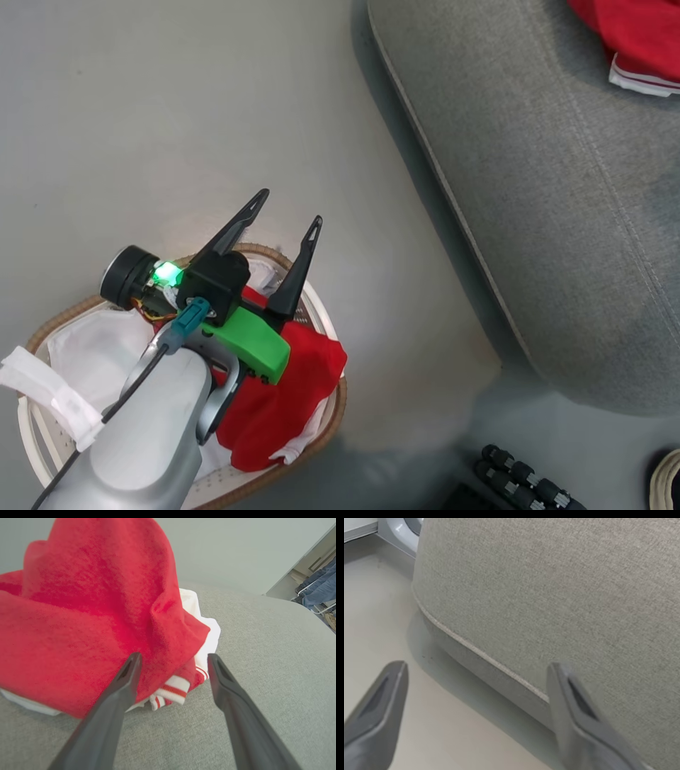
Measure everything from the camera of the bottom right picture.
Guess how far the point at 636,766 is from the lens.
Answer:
Somewhere near 7.6 centimeters.
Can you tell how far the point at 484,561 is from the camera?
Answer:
Around 34.3 centimeters.
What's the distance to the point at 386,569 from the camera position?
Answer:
Depth: 64.2 centimeters.
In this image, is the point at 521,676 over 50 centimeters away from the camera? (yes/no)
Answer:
No
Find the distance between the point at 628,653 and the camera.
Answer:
It's 31.4 centimeters away.
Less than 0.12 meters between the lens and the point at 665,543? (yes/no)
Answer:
No
